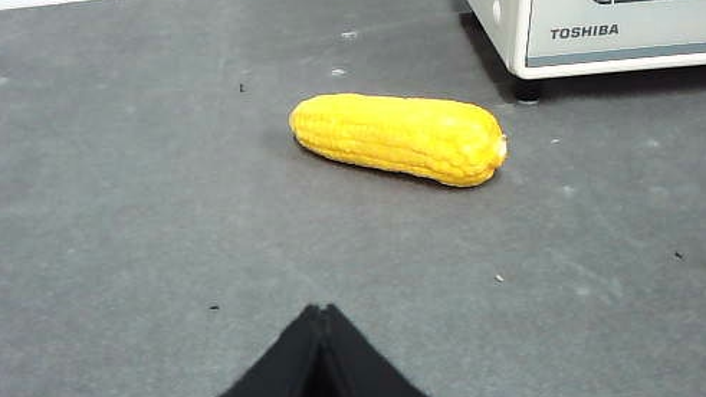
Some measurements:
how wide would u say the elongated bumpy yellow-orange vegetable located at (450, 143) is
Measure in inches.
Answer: Approx. 1.6 inches
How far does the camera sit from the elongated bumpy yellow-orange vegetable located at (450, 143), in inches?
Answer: Approx. 13.5 inches
